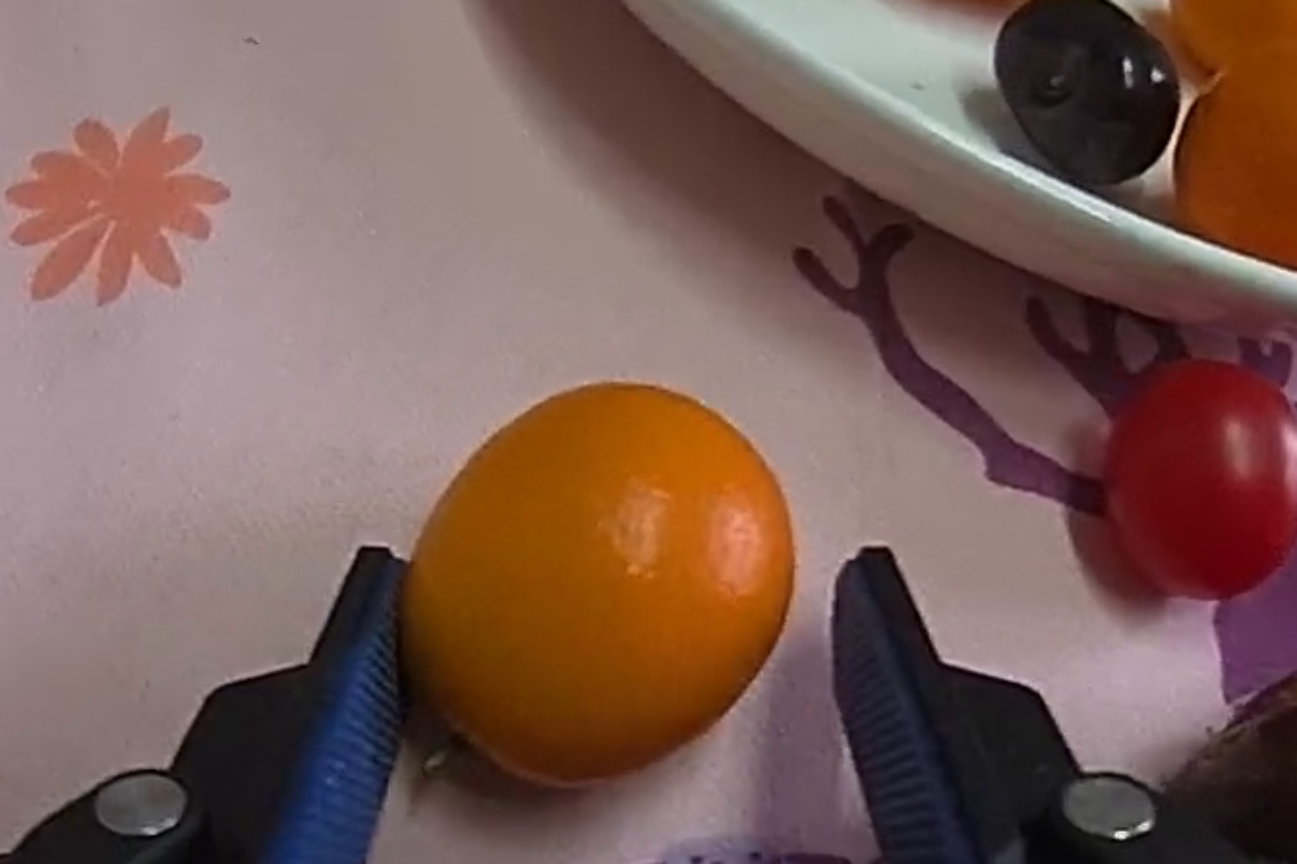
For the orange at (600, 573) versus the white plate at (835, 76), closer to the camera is the orange.
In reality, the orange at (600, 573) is 3.4 centimetres wide.
